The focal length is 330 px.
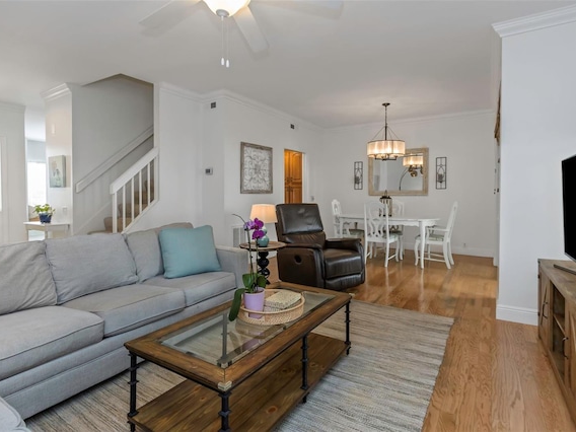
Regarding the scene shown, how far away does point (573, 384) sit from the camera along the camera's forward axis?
61.5 inches

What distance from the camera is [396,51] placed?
3.37 meters

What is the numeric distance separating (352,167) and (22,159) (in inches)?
235

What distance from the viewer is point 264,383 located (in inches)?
68.9

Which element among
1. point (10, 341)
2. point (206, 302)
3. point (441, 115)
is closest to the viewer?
point (10, 341)

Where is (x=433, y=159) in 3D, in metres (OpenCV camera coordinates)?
(2.76, -1.07, 6.16)

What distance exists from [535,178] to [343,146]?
15.4 ft

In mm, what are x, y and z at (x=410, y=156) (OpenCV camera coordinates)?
(2379, -1153, 6323)

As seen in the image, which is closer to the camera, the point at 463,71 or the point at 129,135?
the point at 463,71

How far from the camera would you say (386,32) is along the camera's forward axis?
2991mm

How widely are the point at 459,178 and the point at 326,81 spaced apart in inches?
129

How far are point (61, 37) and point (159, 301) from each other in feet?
9.13

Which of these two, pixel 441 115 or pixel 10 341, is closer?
pixel 10 341

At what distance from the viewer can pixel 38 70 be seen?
408cm

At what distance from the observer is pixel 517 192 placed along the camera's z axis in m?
2.75

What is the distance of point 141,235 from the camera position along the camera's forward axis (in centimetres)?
280

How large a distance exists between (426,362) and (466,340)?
21.8 inches

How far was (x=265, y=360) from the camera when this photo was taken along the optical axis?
137 cm

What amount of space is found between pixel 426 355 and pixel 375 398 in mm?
661

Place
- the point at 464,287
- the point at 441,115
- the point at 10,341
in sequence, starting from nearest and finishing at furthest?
the point at 10,341 → the point at 464,287 → the point at 441,115

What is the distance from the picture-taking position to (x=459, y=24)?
2.83m

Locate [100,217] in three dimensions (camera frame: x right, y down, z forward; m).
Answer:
(-2.80, 0.02, 5.04)

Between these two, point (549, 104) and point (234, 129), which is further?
point (234, 129)
